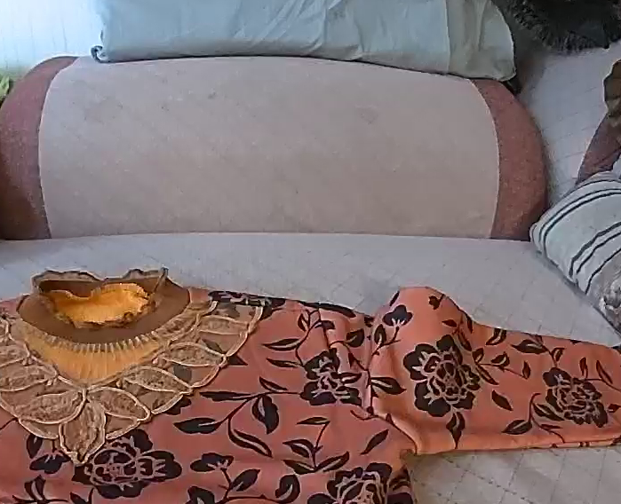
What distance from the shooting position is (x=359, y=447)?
353mm

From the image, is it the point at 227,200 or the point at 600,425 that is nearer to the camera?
the point at 600,425

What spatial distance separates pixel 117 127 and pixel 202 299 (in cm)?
33.4

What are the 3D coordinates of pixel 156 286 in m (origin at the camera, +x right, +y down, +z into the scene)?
(-0.145, 0.031, 0.509)

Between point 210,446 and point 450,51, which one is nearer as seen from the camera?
point 210,446

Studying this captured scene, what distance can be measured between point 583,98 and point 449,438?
27.67 inches

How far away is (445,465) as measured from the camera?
359 mm

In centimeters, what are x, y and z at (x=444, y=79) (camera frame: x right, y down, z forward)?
(21.4, -27.6, 81.7)

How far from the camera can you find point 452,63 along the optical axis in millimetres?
836

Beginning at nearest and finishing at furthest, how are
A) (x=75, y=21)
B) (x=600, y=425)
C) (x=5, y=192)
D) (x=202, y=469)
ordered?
(x=202, y=469)
(x=600, y=425)
(x=5, y=192)
(x=75, y=21)

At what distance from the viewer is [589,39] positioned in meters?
0.820

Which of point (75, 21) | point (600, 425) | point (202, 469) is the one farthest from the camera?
point (75, 21)

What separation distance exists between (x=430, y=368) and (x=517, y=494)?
11.9 cm

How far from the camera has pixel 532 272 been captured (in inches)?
26.64

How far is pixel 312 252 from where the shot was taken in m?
0.673

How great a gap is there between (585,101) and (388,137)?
1.211 ft

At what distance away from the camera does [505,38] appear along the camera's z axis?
2.889ft

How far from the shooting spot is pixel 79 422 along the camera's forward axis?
350 mm

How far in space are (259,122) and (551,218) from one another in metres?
0.421

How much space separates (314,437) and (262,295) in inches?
8.87

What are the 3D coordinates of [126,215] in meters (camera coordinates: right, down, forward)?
(-0.240, -0.055, 0.710)

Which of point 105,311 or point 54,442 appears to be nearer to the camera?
point 54,442

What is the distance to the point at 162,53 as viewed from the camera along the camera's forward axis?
78.2 centimetres
